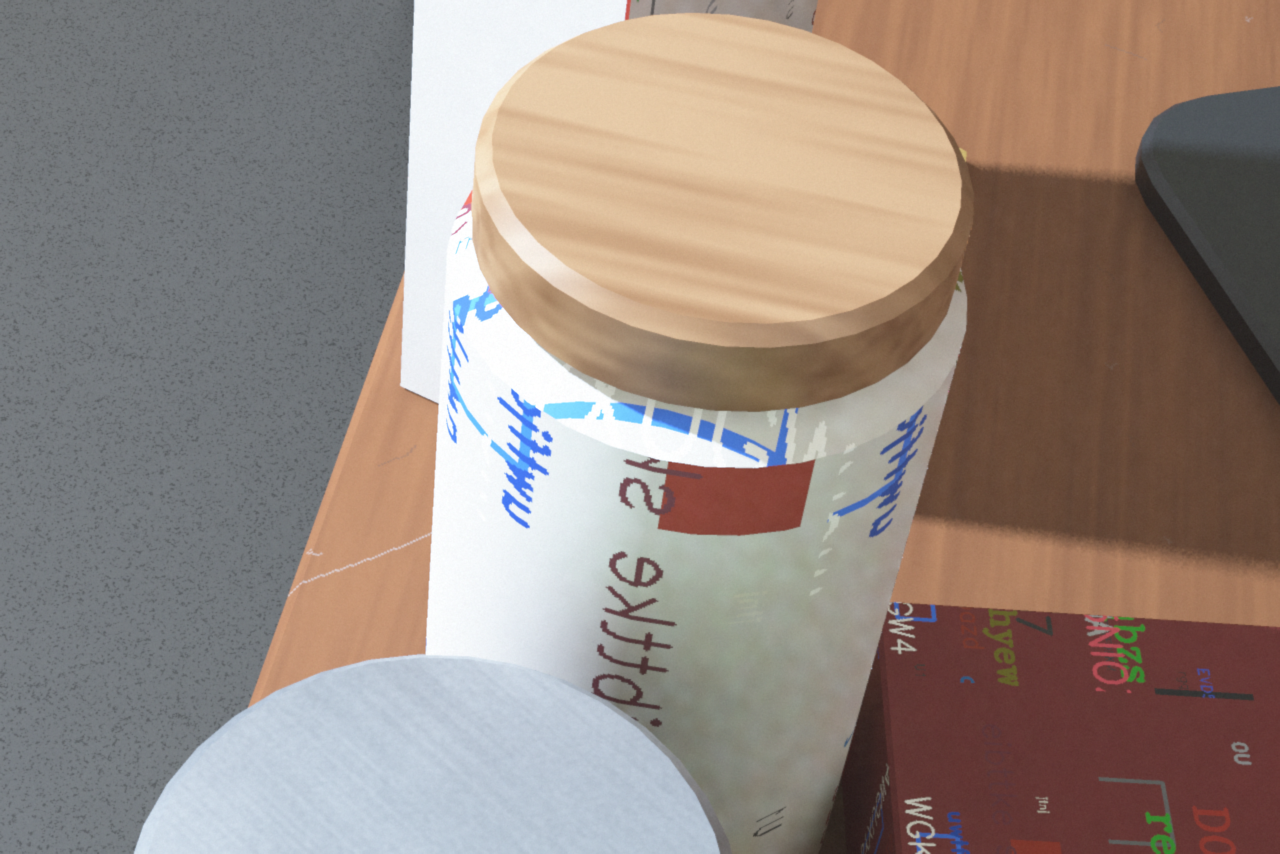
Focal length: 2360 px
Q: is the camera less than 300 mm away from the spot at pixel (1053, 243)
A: no
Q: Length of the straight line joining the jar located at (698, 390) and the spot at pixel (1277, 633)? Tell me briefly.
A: They're about 151 mm apart.
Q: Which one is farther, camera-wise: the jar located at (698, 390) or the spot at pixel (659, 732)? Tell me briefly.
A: The spot at pixel (659, 732) sits farther back.
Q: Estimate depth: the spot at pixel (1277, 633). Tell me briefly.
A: Close to 390 mm.
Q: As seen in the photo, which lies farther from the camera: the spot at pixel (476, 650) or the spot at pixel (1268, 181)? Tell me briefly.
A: the spot at pixel (1268, 181)
